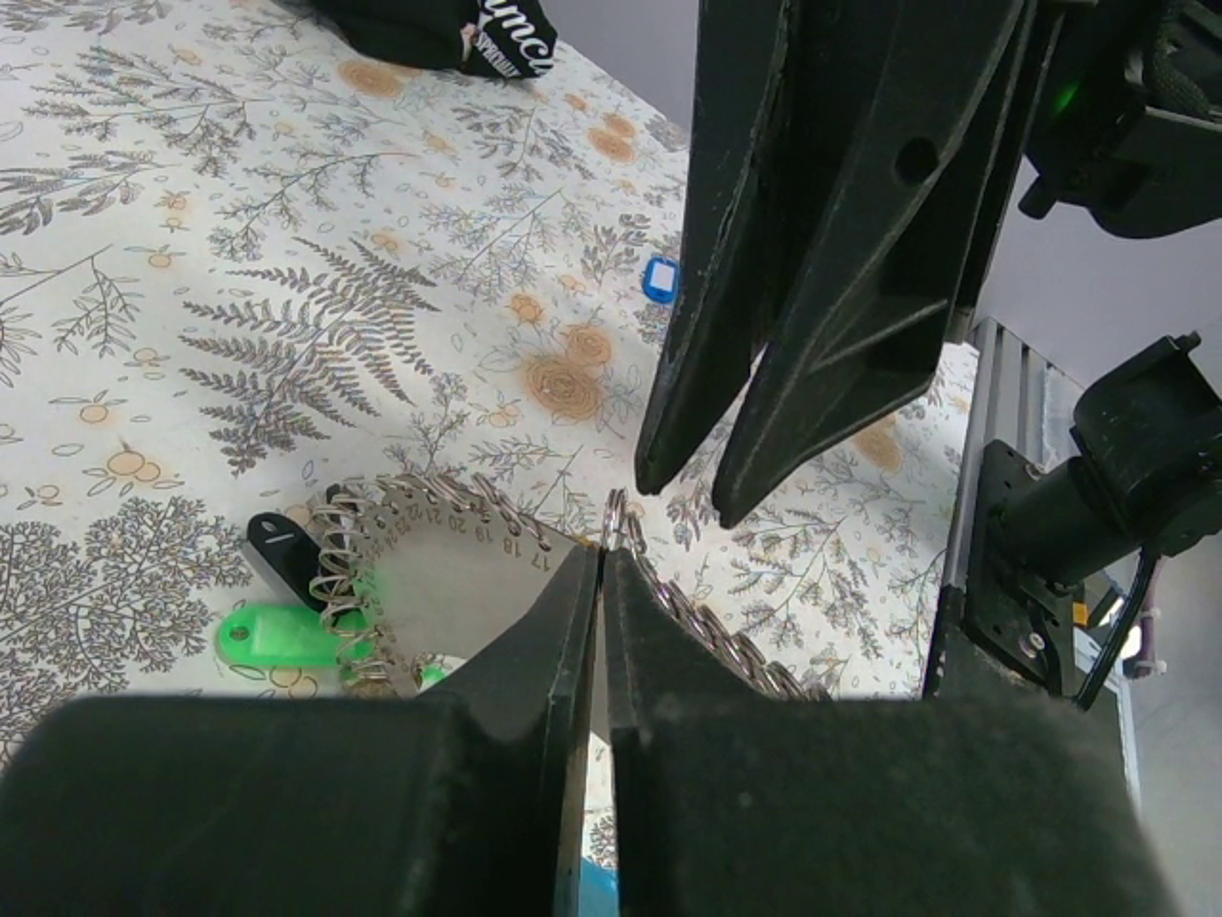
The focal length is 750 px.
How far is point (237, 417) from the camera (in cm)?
28.7
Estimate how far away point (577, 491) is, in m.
0.342
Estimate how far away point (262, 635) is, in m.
0.239
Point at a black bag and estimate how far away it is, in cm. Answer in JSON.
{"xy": [472, 37], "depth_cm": 51.4}
